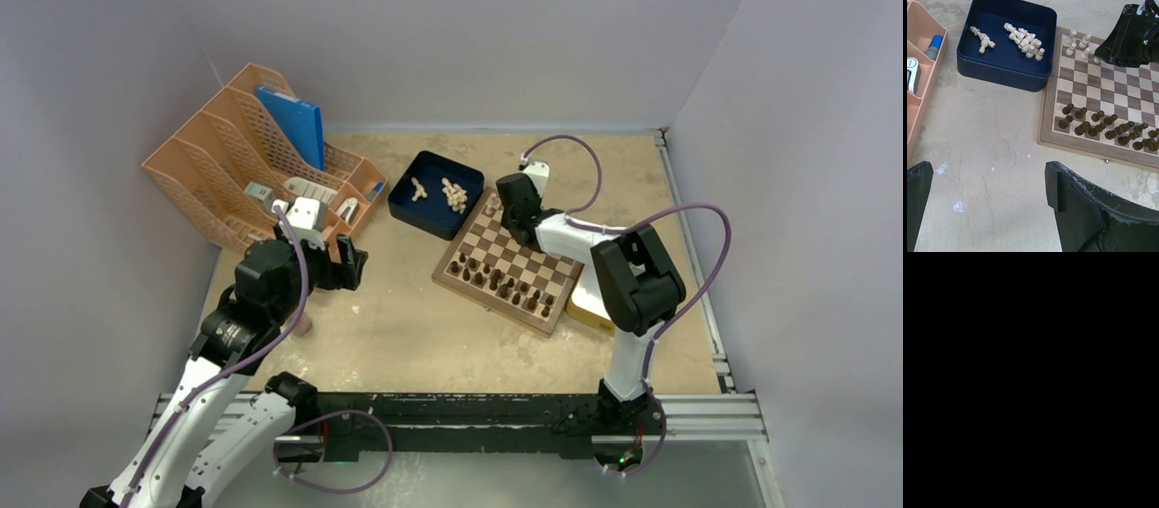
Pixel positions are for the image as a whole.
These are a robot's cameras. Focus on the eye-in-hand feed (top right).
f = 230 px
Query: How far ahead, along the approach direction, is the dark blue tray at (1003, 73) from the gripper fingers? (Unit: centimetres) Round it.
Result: Around 28 cm.
